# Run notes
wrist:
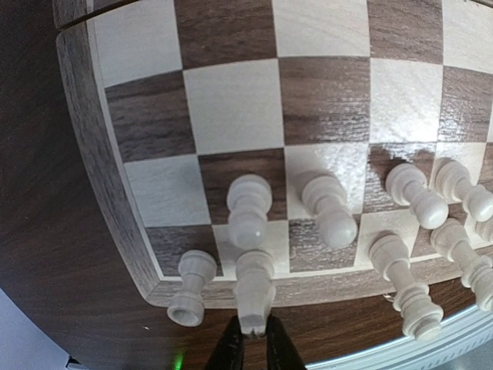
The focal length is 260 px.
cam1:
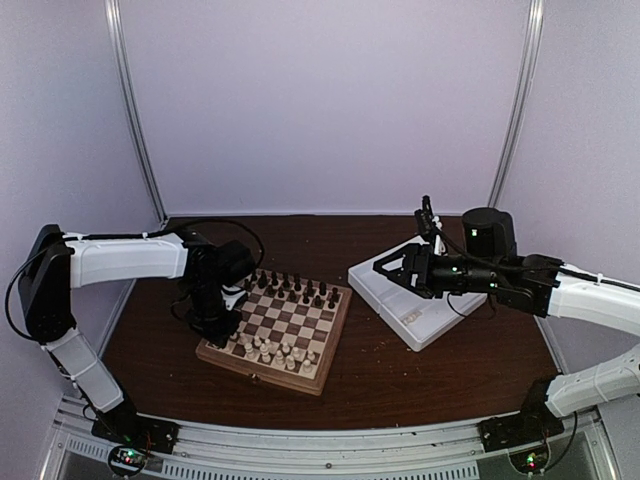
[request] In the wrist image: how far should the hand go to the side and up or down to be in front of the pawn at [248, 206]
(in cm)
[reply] 0.3 cm left, 5.0 cm up
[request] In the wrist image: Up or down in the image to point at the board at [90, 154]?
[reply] up
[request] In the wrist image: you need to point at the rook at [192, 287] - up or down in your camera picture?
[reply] up
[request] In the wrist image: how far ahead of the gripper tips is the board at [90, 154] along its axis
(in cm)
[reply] approx. 2.4 cm
